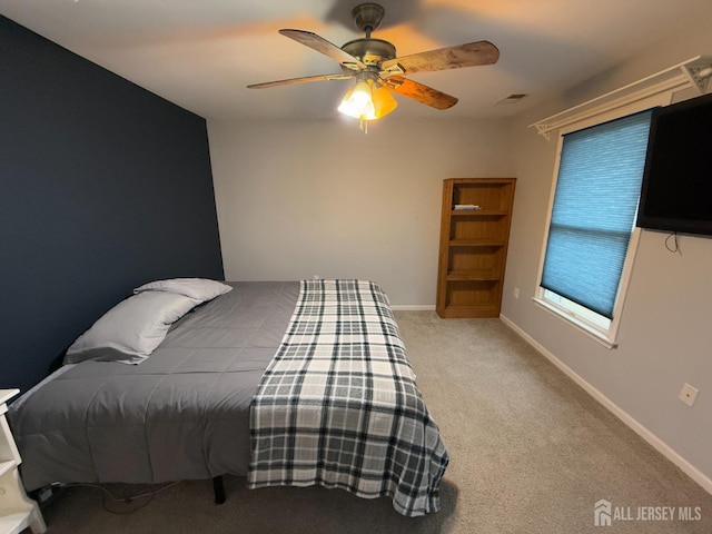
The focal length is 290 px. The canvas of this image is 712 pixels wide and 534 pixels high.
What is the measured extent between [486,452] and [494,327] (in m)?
1.83

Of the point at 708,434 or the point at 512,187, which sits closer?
the point at 708,434

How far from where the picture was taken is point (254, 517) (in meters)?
1.37

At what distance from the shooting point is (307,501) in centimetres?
144

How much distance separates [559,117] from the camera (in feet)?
8.21

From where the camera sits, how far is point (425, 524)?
1341 millimetres

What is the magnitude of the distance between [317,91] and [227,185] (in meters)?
1.65

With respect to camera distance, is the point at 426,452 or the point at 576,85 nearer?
the point at 426,452

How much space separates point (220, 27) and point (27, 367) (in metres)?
2.01

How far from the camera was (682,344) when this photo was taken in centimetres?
160

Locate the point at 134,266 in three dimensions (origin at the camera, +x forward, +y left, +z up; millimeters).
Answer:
(2191, 1663, 4)

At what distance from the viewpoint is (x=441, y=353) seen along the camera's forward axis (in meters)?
2.76

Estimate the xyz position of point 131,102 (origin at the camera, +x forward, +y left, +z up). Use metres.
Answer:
(2.21, 1.70, 1.24)

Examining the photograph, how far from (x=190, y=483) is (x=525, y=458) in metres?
1.83

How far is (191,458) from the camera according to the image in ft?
4.09

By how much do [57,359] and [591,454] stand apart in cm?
308

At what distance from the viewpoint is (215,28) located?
153 centimetres

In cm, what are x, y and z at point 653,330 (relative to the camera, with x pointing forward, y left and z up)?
(176, -179, -38)

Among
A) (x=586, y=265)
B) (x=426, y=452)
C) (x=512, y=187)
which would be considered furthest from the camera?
(x=512, y=187)

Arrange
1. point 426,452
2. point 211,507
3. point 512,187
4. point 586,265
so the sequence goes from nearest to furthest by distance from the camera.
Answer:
1. point 426,452
2. point 211,507
3. point 586,265
4. point 512,187

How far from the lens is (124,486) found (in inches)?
59.5

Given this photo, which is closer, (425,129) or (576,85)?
(576,85)

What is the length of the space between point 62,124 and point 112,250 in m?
0.78
